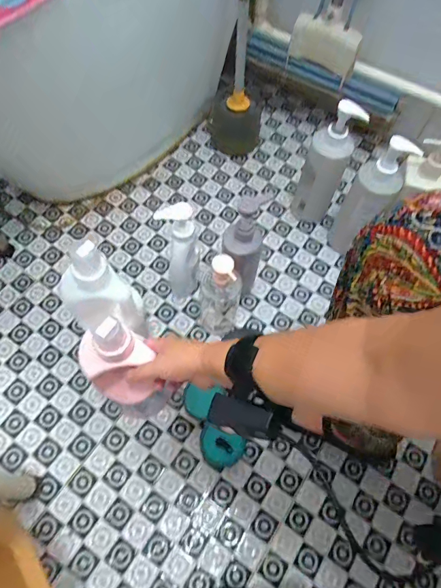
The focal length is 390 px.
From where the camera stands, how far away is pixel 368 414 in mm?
306

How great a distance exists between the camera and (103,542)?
566 mm

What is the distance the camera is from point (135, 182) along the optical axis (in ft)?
2.90

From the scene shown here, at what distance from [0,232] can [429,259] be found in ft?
2.60

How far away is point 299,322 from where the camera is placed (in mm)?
742

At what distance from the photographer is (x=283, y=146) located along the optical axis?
94.6 centimetres

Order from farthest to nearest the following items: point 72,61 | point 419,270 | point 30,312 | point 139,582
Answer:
1. point 72,61
2. point 30,312
3. point 139,582
4. point 419,270

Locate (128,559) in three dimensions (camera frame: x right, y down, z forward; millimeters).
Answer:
(-133, 382, 559)

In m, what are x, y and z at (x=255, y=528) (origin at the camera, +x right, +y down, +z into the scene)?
(0.052, 0.351, 0.580)

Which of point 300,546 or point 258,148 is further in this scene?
point 258,148

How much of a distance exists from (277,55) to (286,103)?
5.19 inches

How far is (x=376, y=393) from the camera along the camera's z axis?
0.30m

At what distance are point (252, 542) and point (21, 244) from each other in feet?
2.26

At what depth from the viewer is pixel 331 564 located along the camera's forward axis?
1.860ft

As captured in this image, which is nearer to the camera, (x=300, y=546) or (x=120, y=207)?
(x=300, y=546)

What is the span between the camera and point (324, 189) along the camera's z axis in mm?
1068

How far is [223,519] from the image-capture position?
581 millimetres

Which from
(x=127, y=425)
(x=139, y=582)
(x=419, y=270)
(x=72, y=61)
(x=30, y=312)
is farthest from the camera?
(x=72, y=61)

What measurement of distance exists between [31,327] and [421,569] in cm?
74.0

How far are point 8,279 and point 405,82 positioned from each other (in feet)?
3.11

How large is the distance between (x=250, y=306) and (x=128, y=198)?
14.42 inches

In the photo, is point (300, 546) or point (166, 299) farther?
point (166, 299)

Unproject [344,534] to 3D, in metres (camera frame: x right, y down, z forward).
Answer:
(0.187, 0.363, 0.585)
